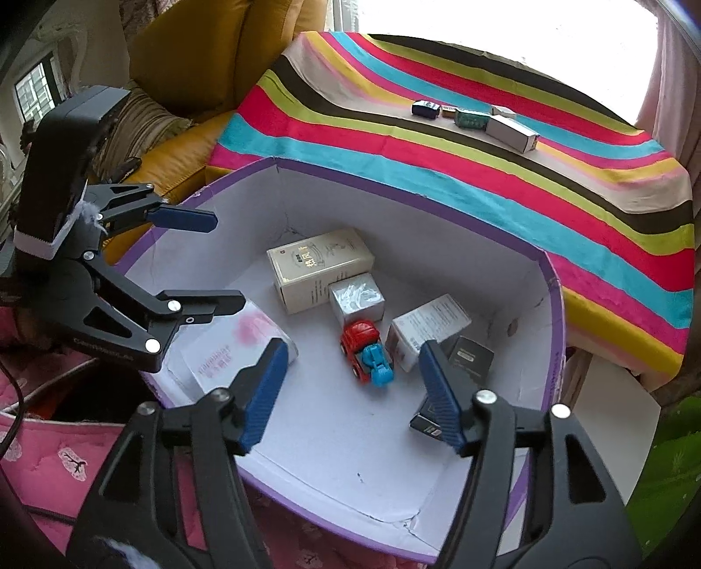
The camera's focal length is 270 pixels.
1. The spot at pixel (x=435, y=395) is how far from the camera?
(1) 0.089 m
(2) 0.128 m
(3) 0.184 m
1
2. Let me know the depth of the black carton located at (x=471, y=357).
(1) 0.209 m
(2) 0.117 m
1
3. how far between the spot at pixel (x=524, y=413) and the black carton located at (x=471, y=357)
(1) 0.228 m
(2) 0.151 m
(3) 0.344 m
2
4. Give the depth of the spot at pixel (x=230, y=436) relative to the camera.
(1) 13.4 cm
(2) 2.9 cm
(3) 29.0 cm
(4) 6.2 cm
4
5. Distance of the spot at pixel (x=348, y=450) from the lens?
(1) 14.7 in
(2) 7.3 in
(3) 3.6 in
2
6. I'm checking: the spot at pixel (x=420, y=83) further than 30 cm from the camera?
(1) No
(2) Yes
2
